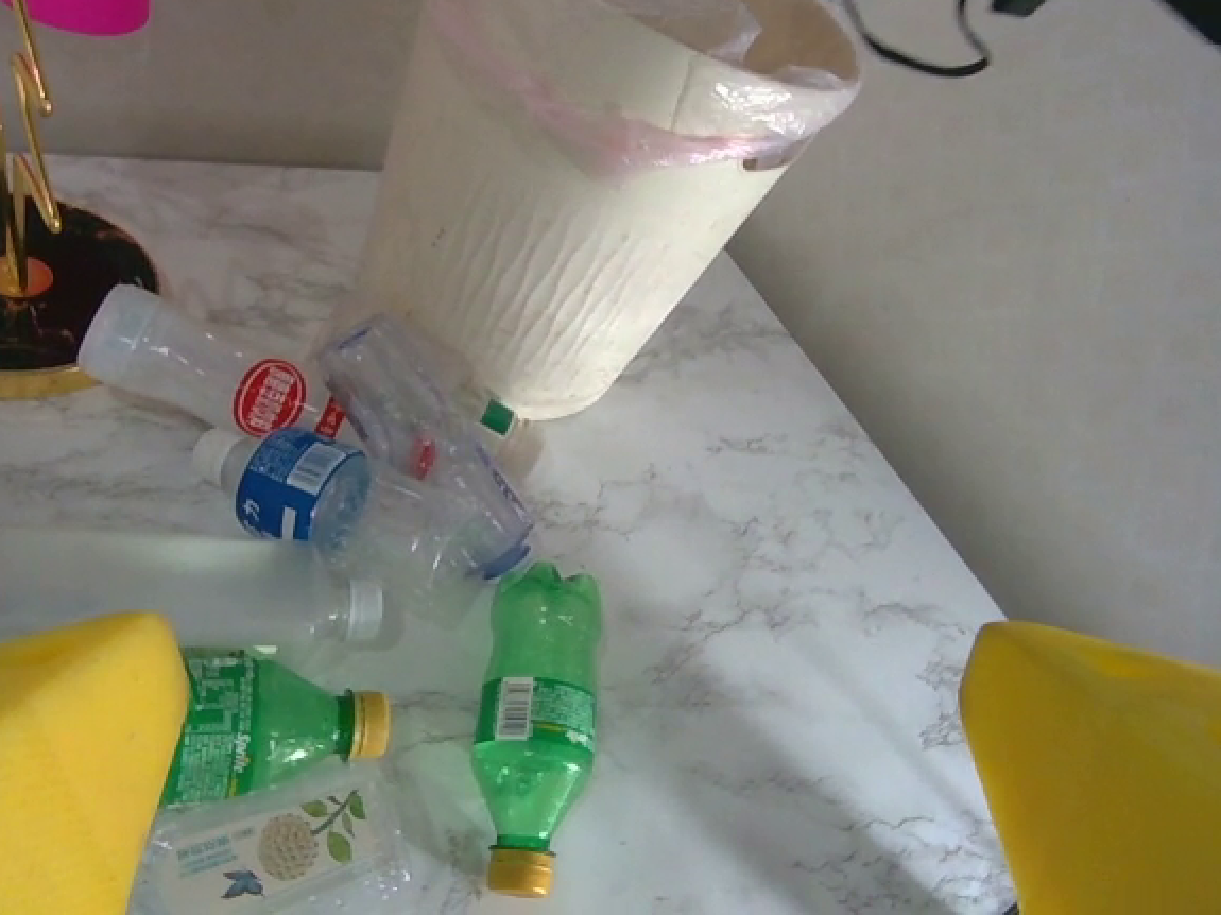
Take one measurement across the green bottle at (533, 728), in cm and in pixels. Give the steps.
Actual span ≈ 6.1 cm
Endpoints: (477, 720), (597, 738)
Apparent span = √((597 - 477)² + (738 - 720)²) = 121 px
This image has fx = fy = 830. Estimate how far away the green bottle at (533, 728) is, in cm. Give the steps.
Distance = focal length × actual span / apparent span = 830 × 6.1 / 121 = 41.8 cm
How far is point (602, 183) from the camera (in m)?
0.445
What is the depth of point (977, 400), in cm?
76.1
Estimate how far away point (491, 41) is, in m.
0.416
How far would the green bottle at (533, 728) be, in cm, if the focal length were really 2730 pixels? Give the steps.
Distance = focal length × actual span / apparent span = 2730 × 6.1 / 121 = 137.6 cm
